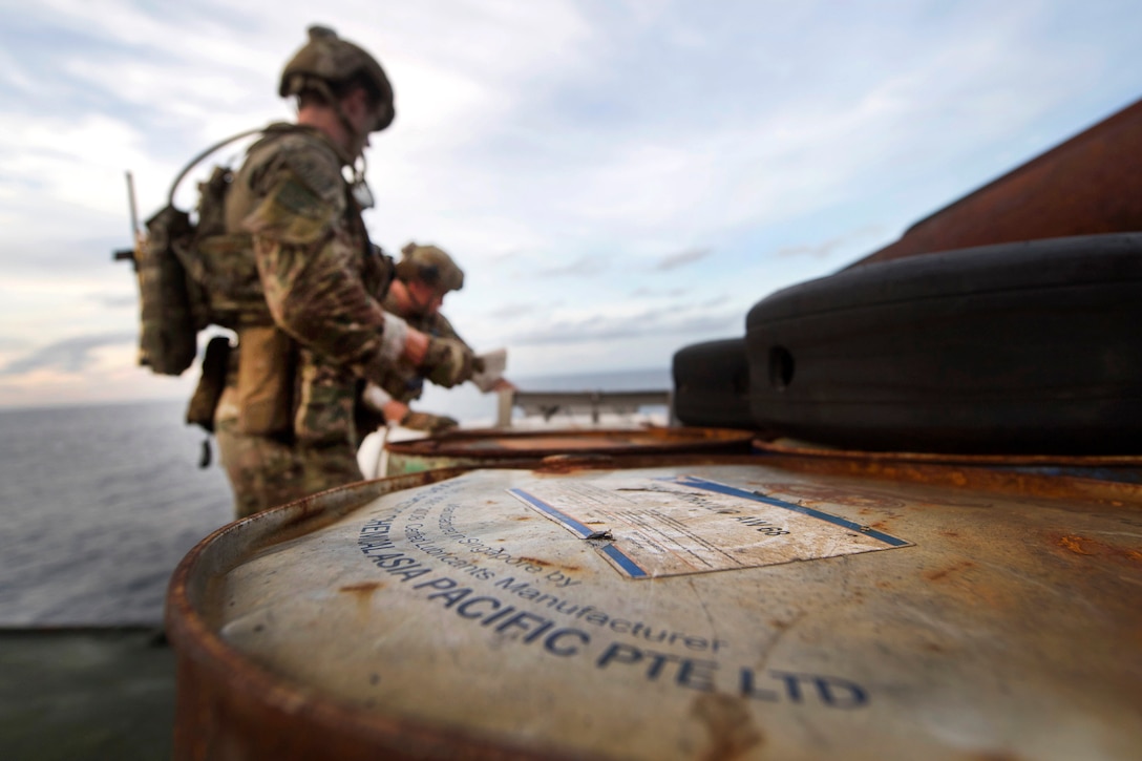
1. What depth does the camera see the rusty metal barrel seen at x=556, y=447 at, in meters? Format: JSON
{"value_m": 1.215}
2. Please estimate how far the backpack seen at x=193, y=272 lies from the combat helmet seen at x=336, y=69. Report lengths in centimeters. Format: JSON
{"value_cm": 48.4}
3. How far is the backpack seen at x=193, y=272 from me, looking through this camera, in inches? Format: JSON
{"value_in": 51.3}
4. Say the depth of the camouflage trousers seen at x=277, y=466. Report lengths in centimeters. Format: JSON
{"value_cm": 131.1}
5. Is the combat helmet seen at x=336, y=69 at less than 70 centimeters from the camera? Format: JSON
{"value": false}
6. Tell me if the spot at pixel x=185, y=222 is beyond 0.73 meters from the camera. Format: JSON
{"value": true}
